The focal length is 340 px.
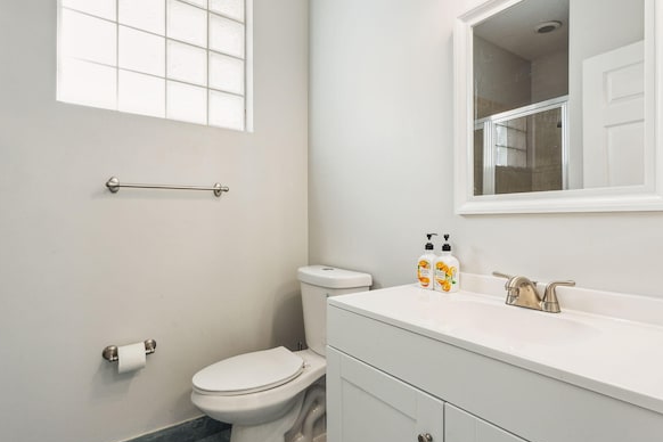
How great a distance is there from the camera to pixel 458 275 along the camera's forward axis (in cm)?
118

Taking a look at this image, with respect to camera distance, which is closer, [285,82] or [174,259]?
[174,259]

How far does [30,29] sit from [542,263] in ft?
6.61

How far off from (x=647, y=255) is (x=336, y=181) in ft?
4.27

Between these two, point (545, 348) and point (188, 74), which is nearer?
point (545, 348)

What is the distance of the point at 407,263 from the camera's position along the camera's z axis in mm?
1422

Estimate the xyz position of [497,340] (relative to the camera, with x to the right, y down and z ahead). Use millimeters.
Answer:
(348, 250, 698)

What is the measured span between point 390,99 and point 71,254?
4.87ft

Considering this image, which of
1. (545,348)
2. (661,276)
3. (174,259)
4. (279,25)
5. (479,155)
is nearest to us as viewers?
(545,348)

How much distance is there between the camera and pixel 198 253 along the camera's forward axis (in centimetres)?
168

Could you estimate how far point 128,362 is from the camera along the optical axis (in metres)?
1.41

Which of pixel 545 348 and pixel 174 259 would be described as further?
pixel 174 259

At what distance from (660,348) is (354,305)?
26.7 inches

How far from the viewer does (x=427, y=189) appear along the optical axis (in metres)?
1.34

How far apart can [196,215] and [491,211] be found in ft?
4.34

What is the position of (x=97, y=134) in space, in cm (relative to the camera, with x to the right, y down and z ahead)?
(-98, -36, 144)

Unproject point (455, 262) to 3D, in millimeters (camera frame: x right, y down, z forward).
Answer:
(437, 147, 1179)

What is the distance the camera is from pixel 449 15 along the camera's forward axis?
1267 mm

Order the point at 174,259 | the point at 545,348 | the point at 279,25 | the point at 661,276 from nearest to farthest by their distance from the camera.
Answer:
1. the point at 545,348
2. the point at 661,276
3. the point at 174,259
4. the point at 279,25

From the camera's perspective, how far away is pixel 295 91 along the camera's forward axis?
2030 mm

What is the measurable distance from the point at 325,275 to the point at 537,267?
34.7 inches

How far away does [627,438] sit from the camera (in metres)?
0.49

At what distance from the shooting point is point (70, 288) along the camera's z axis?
139cm
